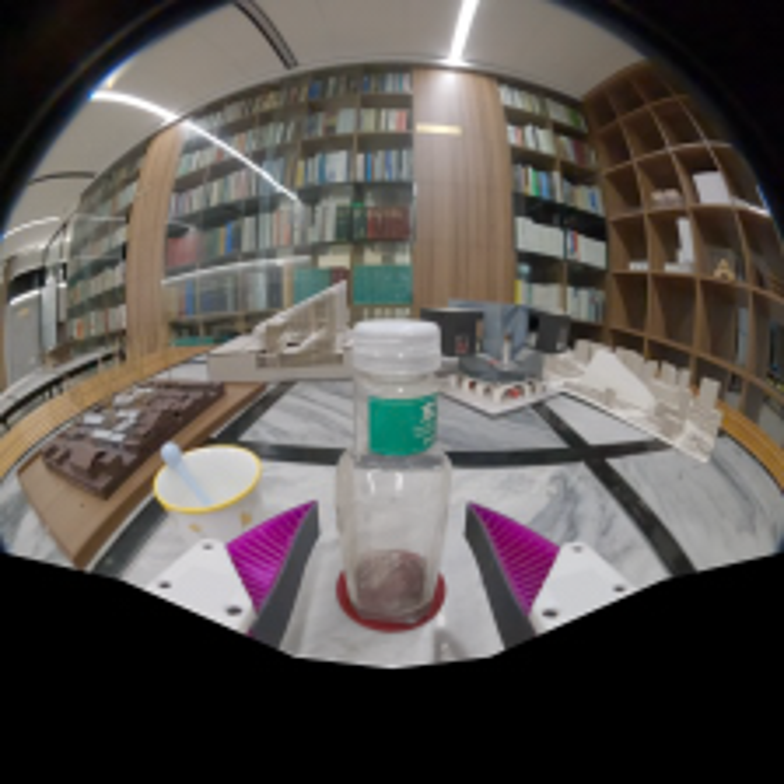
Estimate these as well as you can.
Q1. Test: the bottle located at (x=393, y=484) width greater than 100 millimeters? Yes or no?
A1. No

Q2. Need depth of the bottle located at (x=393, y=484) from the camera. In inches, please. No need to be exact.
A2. 6 inches

